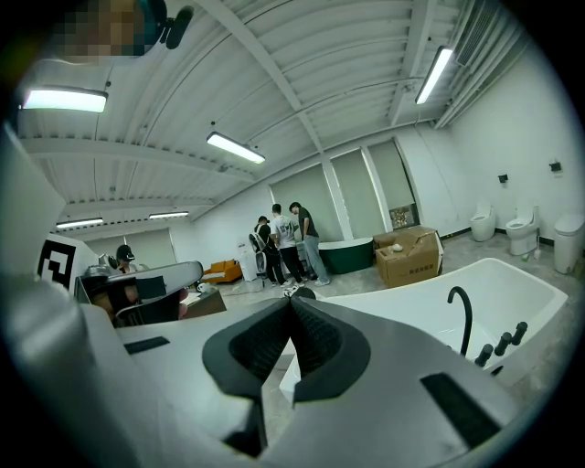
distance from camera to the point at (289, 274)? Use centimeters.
Maybe 310.0 cm.

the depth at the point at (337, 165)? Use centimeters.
The point at (337, 165) sits about 293.7 cm away.

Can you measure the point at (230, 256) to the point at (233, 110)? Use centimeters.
That's roughly 410.8 cm.

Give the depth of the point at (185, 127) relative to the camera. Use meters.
Estimated at 1.245 m.

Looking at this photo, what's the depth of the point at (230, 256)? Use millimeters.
I'd estimate 4392 mm.

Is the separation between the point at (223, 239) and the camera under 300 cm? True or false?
False

